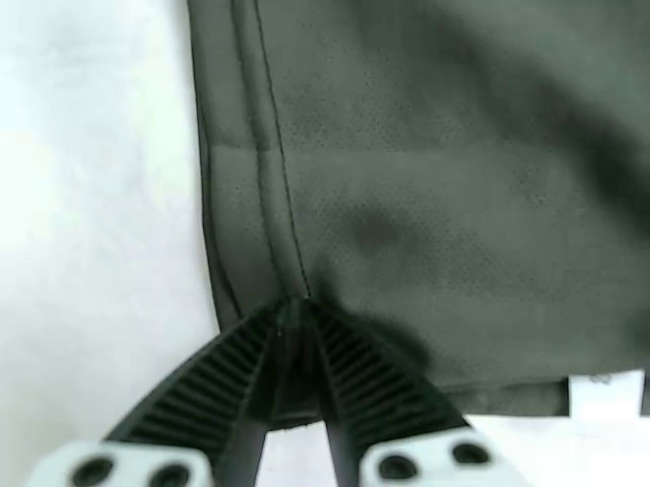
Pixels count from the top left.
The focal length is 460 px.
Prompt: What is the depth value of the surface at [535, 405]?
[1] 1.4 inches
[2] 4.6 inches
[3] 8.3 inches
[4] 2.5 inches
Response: [2]

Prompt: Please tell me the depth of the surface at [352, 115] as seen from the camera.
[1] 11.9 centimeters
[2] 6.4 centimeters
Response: [1]

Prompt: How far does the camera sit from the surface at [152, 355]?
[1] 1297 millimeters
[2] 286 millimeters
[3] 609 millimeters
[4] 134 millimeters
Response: [4]

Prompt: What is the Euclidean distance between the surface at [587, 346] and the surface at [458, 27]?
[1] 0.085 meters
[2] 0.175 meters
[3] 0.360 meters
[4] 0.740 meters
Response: [1]

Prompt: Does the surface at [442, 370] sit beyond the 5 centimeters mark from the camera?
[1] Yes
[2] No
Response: [1]

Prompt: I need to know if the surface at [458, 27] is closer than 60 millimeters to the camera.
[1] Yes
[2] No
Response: [2]

